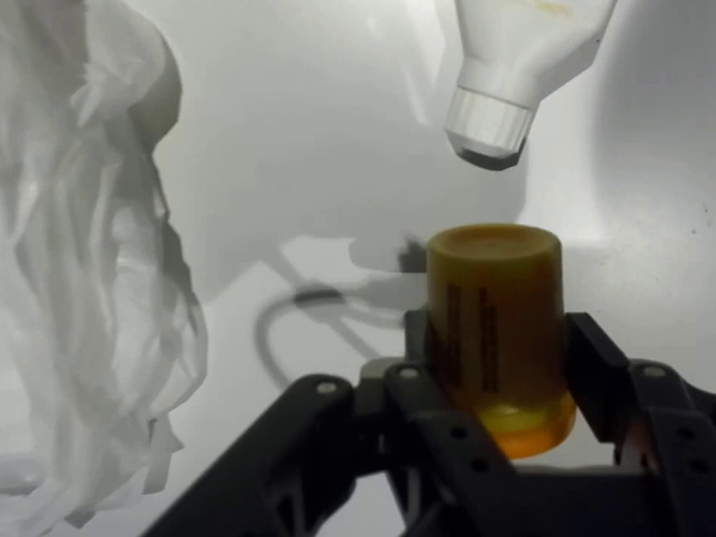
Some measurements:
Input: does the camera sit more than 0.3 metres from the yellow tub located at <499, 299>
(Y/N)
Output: N.
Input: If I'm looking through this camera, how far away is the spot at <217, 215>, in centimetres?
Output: About 27 centimetres.
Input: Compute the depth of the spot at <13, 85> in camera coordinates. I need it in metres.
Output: Roughly 0.19 metres from the viewpoint.
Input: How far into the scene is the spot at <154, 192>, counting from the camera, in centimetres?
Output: 26 centimetres or so.
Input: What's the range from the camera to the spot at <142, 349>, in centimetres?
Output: Depth: 22 centimetres.
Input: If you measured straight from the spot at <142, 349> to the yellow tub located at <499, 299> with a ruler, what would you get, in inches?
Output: That's roughly 6 inches.
